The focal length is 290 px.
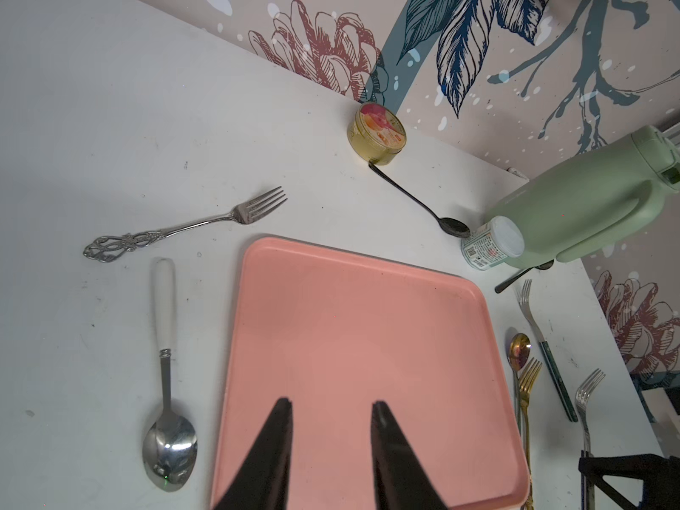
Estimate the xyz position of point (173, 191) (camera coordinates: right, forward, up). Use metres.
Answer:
(-0.188, 0.318, 0.067)

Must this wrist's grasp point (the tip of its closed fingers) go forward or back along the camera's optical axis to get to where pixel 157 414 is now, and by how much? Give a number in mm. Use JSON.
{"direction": "forward", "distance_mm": 142}

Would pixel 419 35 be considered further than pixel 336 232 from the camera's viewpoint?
Yes

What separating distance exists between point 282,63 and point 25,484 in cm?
57.1

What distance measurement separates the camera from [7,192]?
0.248 m

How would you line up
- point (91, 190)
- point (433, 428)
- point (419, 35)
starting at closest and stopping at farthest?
1. point (91, 190)
2. point (433, 428)
3. point (419, 35)

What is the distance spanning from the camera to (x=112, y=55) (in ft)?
1.148

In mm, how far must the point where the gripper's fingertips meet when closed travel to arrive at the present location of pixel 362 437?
247

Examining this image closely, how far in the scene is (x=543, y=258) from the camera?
19.90 inches

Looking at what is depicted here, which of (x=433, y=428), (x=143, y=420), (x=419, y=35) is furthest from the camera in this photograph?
(x=419, y=35)

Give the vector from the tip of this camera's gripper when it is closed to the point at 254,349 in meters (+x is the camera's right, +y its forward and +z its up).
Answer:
(-0.084, 0.192, -0.040)

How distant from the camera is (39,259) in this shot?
24.1 cm

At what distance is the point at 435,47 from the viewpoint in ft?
1.672

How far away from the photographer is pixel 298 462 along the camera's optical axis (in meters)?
0.268

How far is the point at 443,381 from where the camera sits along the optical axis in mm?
380

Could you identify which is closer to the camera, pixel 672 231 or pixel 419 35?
pixel 419 35

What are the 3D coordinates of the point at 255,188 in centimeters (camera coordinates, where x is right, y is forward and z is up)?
(-11.1, 36.8, 8.1)

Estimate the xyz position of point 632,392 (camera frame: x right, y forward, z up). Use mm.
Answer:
(576, 581, -253)

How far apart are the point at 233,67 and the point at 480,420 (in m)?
0.596

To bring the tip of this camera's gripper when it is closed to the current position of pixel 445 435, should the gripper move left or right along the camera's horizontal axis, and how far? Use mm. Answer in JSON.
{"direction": "right", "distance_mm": 128}

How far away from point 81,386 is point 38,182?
0.607ft

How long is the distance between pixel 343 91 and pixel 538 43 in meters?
0.359

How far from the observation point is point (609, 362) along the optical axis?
587 millimetres

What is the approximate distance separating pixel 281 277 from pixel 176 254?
0.366 ft

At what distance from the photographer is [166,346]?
259 mm

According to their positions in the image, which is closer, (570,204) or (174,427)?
(174,427)

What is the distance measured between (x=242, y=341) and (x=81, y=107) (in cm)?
30.1
